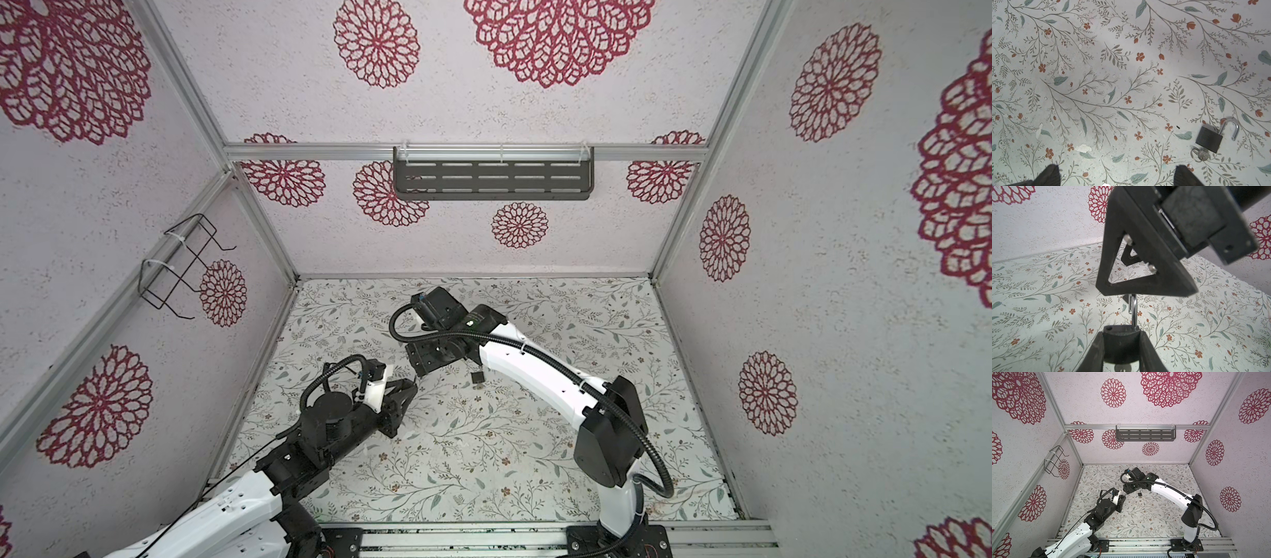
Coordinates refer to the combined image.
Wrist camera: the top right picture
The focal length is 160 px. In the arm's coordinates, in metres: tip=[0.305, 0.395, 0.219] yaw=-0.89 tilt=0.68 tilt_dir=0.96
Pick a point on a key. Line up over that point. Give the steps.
Key: pixel (1201, 155)
Where the gripper would land: (1140, 135)
Error right in the picture ~ 0.099 m
Error up in the picture ~ -0.029 m
Picture right, in the arm's axes = (cos(yaw), sin(yaw)) = (cos(-0.89), sin(-0.89)) = (0.629, -0.777)
Picture up, in the arm's axes = (-sin(yaw), cos(yaw)) = (0.777, 0.629)
Move = error right * picture right + error up * picture up = 0.099 * (0.629, -0.777) + (-0.029) * (0.777, 0.629) = (0.040, -0.095) m
New position = tip + move = (0.305, 0.395) + (0.040, -0.095) = (0.345, 0.300) m
Length of the move = sqrt(0.040**2 + (-0.095)**2) = 0.103 m
Lined up already (within 0.02 m)? 0.103 >= 0.02, so no
